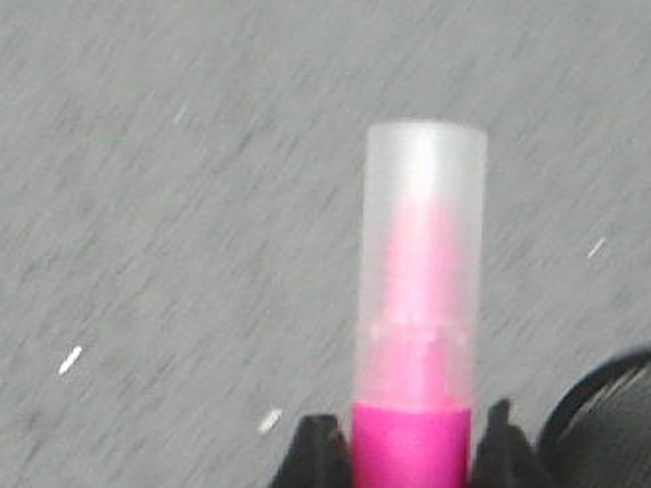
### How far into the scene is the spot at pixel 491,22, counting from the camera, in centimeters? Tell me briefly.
From the lens, the spot at pixel 491,22 is about 46.0 cm away.

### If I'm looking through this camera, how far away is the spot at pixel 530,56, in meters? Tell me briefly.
In this image, the depth of the spot at pixel 530,56 is roughly 0.446 m.

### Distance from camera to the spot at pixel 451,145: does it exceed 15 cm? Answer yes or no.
No.

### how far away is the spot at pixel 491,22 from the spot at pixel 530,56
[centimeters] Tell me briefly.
distance from the spot at pixel 530,56 to the spot at pixel 491,22 is roughly 2.9 cm

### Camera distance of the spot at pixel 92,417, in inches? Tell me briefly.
The depth of the spot at pixel 92,417 is 13.2 in.

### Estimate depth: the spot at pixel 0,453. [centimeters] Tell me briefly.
The distance from the camera to the spot at pixel 0,453 is 32.9 cm.

